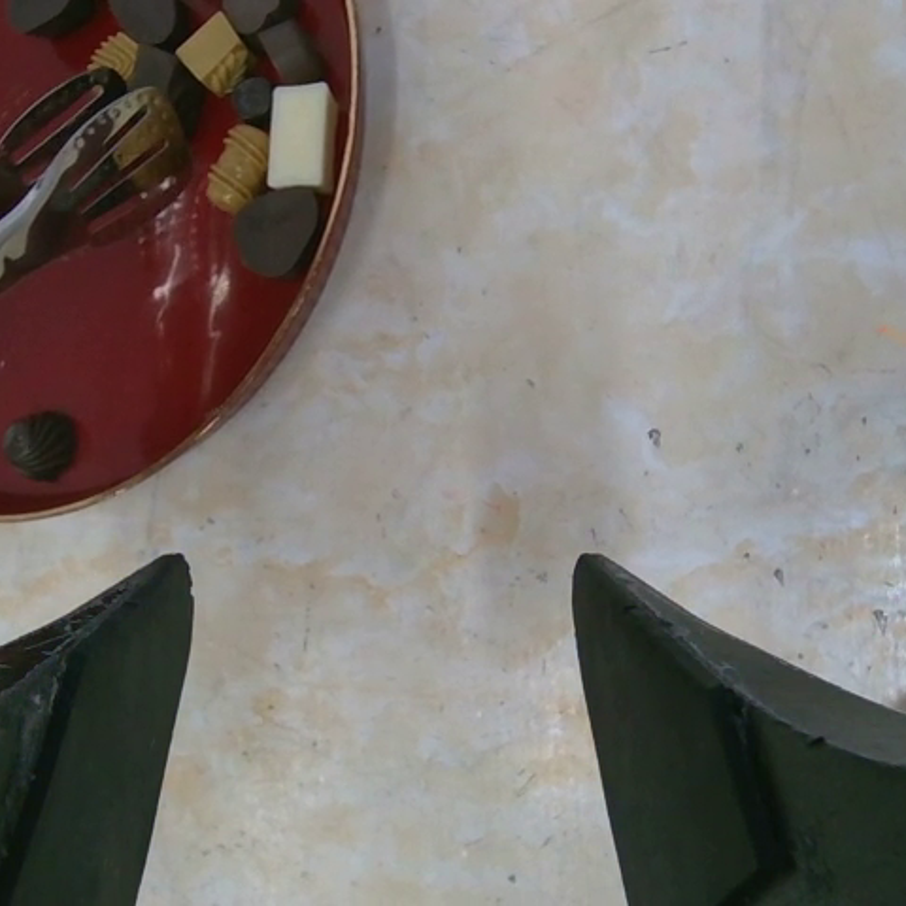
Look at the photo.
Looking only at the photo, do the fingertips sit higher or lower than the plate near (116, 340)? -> lower
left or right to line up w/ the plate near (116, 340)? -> left
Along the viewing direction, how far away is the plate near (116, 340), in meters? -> 0.328 m
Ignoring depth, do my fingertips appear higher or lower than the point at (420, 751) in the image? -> higher
